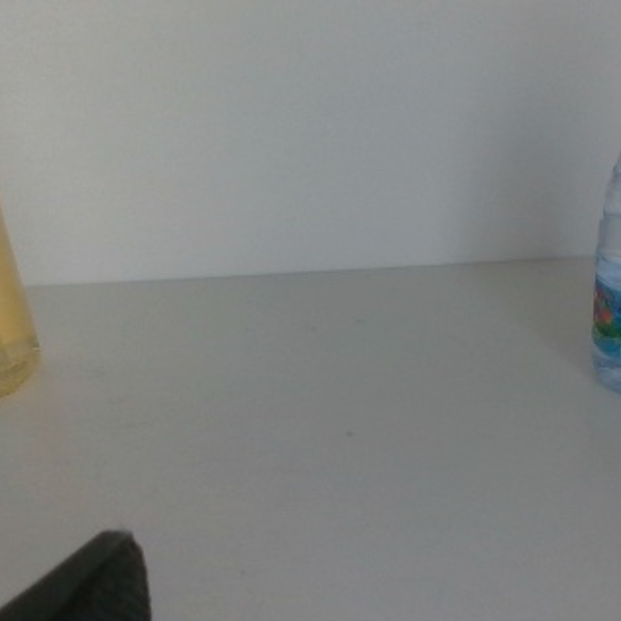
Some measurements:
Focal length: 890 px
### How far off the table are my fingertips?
About 0.168 metres

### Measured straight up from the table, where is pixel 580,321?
About 0.000 metres

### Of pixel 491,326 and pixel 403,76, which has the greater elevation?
Pixel 403,76

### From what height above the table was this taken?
About 0.252 metres

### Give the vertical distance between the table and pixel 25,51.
About 0.163 metres

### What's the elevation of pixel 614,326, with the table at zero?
About 0.045 metres

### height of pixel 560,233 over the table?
About 0.021 metres

